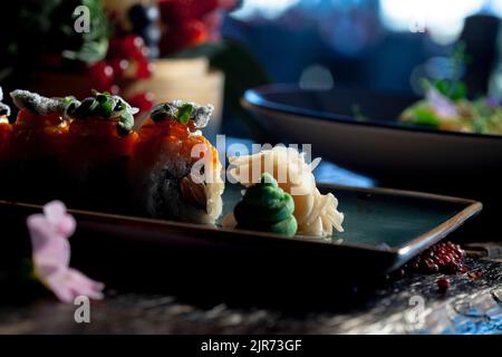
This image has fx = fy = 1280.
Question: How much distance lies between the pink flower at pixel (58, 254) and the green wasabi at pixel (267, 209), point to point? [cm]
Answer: 11.1 cm

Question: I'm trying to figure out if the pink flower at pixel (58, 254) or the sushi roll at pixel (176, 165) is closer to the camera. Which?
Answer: the pink flower

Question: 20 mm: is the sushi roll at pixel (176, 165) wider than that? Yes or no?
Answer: yes

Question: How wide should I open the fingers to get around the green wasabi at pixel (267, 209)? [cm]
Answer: 2.6 cm

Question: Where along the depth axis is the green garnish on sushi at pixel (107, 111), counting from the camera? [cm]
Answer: 58.9 cm

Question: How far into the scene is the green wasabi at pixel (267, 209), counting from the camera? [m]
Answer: 0.551 m

